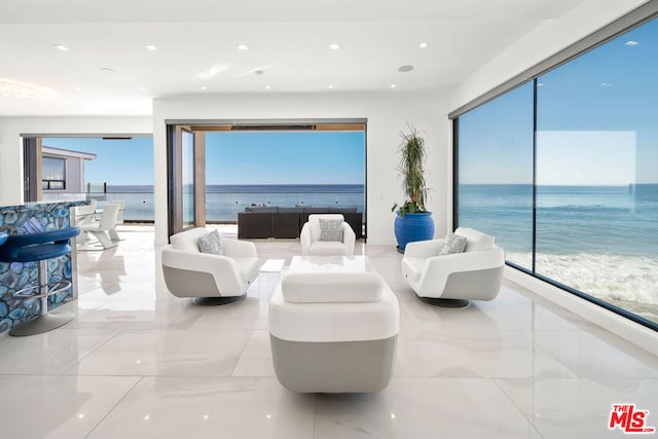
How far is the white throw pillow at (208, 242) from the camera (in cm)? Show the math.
Edge pixels: (197, 244), (221, 244)
Physical size ≈ 28.1 cm
Size in pixels = 221 − 197 = 24 px
Focal length ≈ 360 px
Depth = focal length × physical size / size in pixels = 360 × 28.1 / 24 = 421.5 cm
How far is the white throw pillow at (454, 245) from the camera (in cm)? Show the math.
Edge pixels: (441, 244), (467, 244)
Physical size ≈ 28.1 cm
Size in pixels = 467 − 441 = 26 px
Depth = focal length × physical size / size in pixels = 360 × 28.1 / 26 = 389.1 cm
